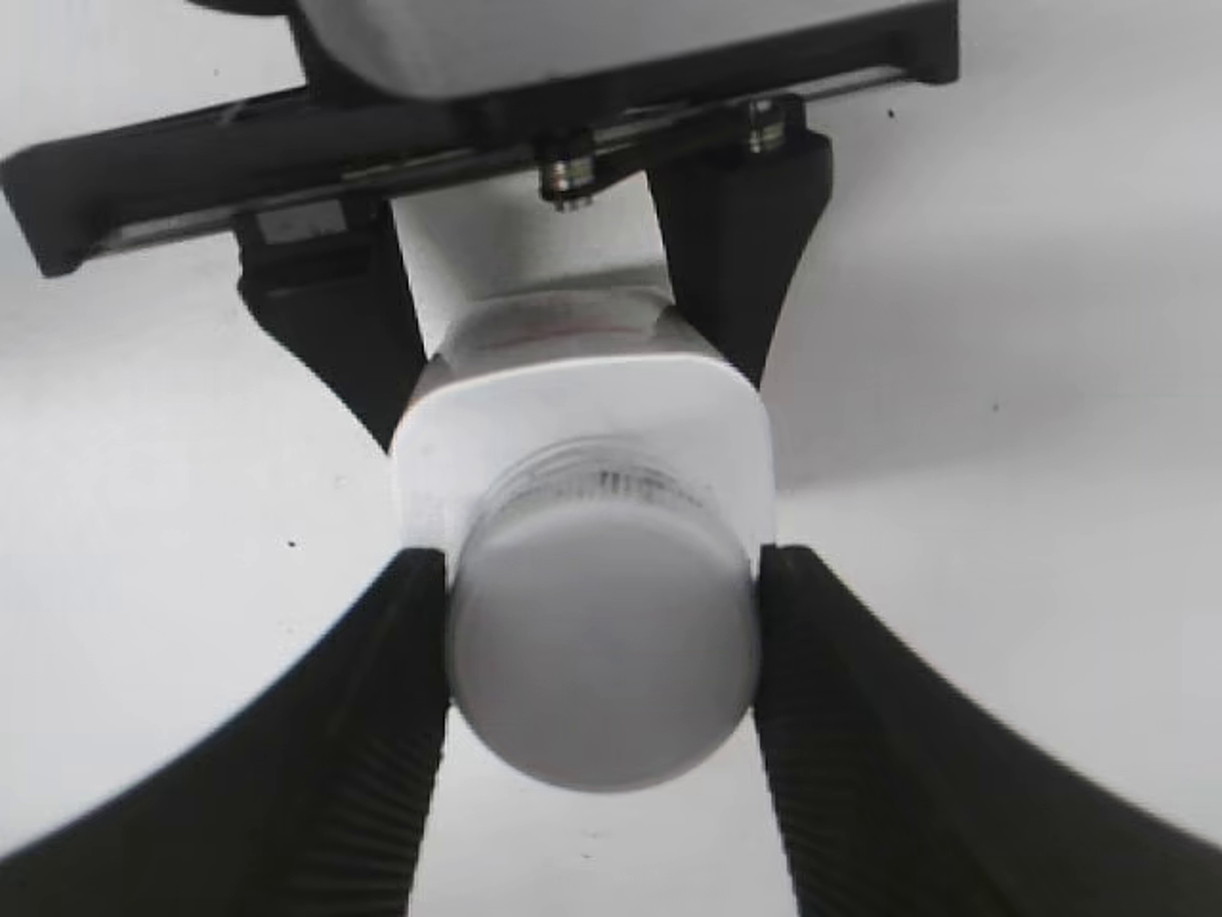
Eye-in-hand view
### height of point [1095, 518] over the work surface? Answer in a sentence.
Measured up from the work surface, point [1095, 518] is at 0.000 m.

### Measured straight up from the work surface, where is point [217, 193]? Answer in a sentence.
Measured up from the work surface, point [217, 193] is at 0.077 m.

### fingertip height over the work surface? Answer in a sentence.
To bring its tips level with the work surface, the hand must descend 0.116 m.

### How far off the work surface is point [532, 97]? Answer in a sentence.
Relative to the work surface, the height of point [532, 97] is 0.097 m.

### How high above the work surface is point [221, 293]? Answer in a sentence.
Measured up from the work surface, point [221, 293] is at 0.000 m.

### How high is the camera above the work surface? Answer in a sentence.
The lens's height over the work surface is 0.228 m.

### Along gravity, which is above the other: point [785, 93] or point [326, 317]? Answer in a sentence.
Of point [785, 93] and point [326, 317], point [326, 317] is higher.

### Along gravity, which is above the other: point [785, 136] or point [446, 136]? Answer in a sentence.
Of point [785, 136] and point [446, 136], point [446, 136] is higher.

